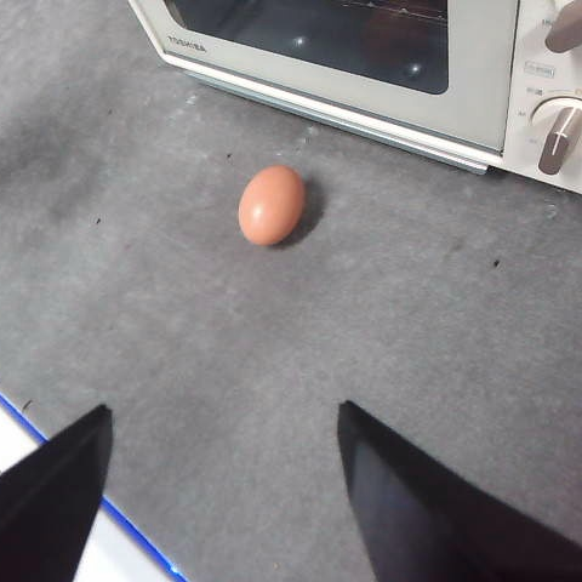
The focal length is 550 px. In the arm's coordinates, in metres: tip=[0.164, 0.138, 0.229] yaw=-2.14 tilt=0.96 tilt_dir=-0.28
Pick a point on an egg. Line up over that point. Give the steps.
Egg: at (272, 199)
Going straight down, the gripper lands at: (368, 534)
Offset right in the image ≈ -0.031 m
Offset up in the image ≈ 0.200 m
Image right, in the arm's axes = (cos(yaw), sin(yaw)) = (cos(-2.14), sin(-2.14)) = (-0.539, -0.842)
Image up, in the arm's axes = (-sin(yaw), cos(yaw)) = (0.842, -0.539)
Move = offset right · image right + offset up · image up = -0.031 · (-0.539, -0.842) + 0.200 · (0.842, -0.539) = (0.185, -0.082) m
Goal = tip + move = (0.164, 0.138) + (0.185, -0.082) = (0.349, 0.056) m
Distance to move = √(0.185² + (-0.082)²) = 0.202 m
Already lined up (within 0.02 m)? 0.202 ≥ 0.02, so no
